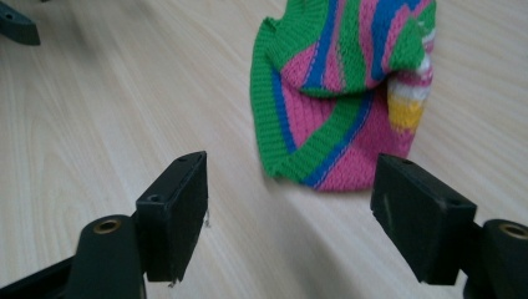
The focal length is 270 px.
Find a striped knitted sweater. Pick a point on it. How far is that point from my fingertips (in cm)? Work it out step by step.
Where the fingertips would meet: at (284, 170), depth ≈ 11.2 cm
Striped knitted sweater: at (341, 69), depth ≈ 16.7 cm
Ahead = object depth - fingertip depth = 16.7 - 11.2 = 5.5 cm
Right of the fingertips ≈ 4.0 cm
Down from the fingertips ≈ -5.8 cm
Distance = √(ahead² + right² + down²) = √(5.5² + 4.0² + (-5.8)²) = 8.9 cm
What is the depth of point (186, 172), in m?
0.08
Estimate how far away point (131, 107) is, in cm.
20.8
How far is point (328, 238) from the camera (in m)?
0.15
